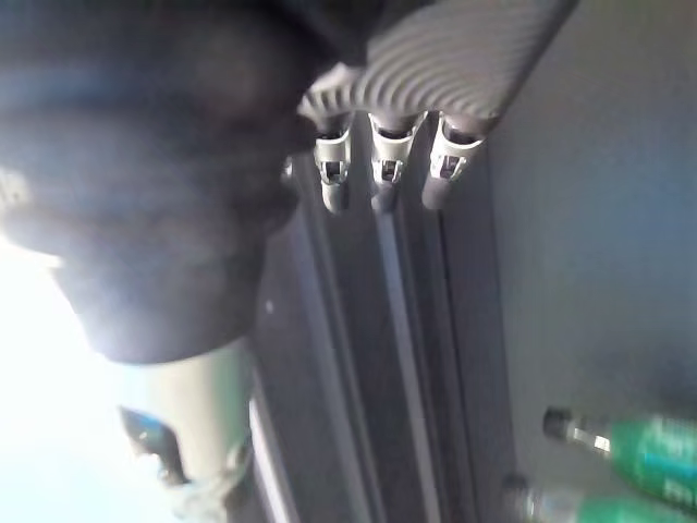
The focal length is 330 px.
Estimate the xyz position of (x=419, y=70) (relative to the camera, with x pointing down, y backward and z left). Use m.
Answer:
(-0.041, -0.066, -0.016)

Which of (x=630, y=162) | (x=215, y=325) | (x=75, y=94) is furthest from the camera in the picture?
(x=630, y=162)

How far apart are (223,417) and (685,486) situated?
0.303m

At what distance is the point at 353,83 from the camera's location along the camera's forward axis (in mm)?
69

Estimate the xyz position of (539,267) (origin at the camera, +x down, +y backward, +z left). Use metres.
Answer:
(-0.007, -0.353, -0.214)

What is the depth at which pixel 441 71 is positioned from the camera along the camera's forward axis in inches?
2.61

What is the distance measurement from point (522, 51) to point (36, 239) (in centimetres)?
8.9

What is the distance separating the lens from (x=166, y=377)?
0.061 meters

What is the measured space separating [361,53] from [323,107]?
0.028 meters

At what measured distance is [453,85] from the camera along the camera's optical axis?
2.77 inches

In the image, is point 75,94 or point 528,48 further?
point 528,48

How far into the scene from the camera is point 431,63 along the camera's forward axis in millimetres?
65

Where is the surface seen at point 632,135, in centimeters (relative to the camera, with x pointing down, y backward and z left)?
(-11.4, -26.7, -24.0)

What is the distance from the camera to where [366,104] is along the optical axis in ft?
0.249

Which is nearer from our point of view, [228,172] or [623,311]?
[228,172]

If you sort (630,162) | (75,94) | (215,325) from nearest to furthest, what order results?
(75,94) < (215,325) < (630,162)

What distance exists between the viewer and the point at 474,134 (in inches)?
4.17

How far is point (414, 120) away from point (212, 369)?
0.103 m

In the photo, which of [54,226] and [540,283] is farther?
[540,283]

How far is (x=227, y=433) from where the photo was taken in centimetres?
7.1

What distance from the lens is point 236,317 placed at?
64 mm

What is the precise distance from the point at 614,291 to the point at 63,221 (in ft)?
1.317
